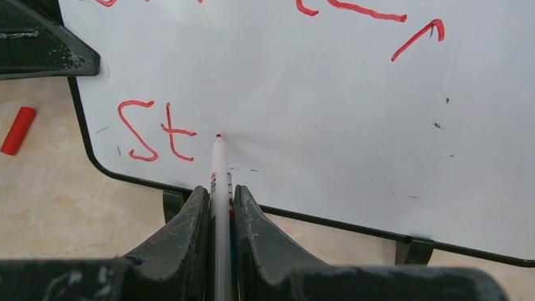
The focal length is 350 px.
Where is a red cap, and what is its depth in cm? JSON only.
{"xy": [18, 130], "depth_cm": 28.6}
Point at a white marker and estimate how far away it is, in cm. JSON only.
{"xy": [219, 167], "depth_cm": 16.7}
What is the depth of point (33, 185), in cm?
27.7
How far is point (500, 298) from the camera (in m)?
0.033
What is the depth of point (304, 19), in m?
0.160
